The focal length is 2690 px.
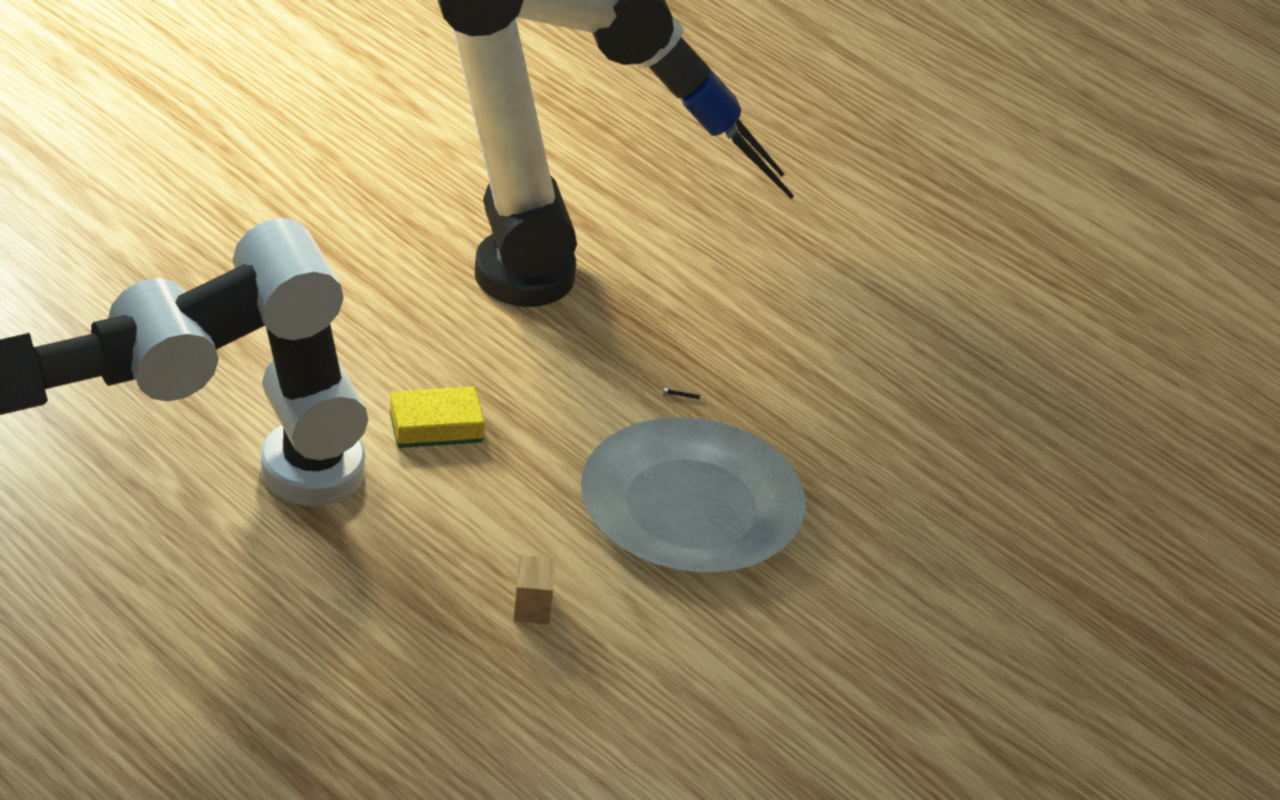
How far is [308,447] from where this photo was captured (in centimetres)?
308.6

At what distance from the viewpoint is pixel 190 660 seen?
294.3 centimetres

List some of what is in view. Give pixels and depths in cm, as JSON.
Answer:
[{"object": "block", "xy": [534, 589], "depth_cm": 300.5}, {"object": "sponge", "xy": [436, 417], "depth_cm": 323.6}]

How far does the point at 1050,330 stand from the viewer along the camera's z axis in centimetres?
354.4

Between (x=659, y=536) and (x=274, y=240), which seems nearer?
(x=274, y=240)

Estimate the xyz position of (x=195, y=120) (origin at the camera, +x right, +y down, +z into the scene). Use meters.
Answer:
(-0.611, -0.384, 3.698)

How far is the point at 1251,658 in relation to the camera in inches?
122.76

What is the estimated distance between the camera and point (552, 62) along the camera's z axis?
389.7cm

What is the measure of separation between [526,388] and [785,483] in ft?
1.160

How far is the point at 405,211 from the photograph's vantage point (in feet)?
11.787

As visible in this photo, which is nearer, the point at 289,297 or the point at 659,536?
the point at 289,297

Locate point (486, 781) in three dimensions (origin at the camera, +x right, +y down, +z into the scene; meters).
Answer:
(-0.163, 0.405, 2.856)

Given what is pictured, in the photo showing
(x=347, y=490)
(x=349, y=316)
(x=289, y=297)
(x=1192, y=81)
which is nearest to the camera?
(x=289, y=297)

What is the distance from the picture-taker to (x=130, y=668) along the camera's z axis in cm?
292.4

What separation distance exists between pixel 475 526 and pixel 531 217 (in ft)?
1.465

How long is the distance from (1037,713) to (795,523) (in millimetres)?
371

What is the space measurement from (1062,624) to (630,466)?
54.7cm

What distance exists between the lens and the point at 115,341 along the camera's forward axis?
289.7cm
